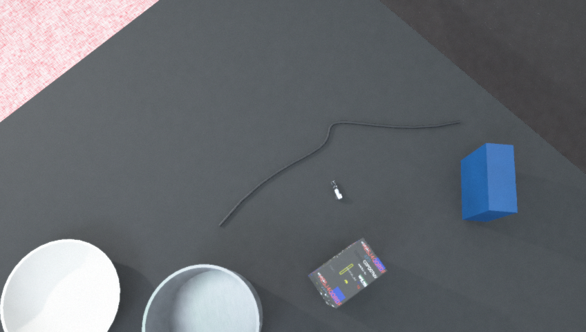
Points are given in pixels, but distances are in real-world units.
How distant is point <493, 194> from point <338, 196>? ~185 mm
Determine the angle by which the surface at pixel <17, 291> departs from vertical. ~38 degrees
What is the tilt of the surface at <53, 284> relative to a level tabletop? ~0 degrees
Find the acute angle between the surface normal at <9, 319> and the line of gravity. ~64 degrees
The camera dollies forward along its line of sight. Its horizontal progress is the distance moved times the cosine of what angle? ~74 degrees
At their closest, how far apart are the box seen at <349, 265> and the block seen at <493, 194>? ~143 mm
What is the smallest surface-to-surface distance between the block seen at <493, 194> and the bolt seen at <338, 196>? ~159 mm
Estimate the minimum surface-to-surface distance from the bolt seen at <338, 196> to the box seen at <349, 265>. ~60 mm
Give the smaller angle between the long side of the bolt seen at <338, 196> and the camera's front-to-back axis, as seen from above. ~25 degrees
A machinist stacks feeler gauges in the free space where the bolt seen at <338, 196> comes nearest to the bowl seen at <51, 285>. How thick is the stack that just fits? ~283 mm
